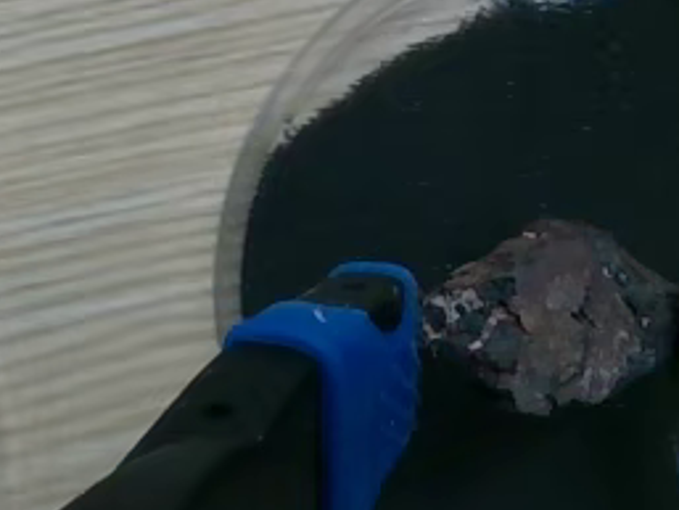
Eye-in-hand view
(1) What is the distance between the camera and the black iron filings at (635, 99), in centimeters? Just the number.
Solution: 14.3
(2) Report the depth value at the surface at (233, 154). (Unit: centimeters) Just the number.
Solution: 14.8
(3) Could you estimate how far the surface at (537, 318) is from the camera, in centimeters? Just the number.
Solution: 13.9
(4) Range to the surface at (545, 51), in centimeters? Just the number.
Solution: 14.4
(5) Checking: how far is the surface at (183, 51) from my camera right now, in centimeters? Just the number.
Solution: 14.8
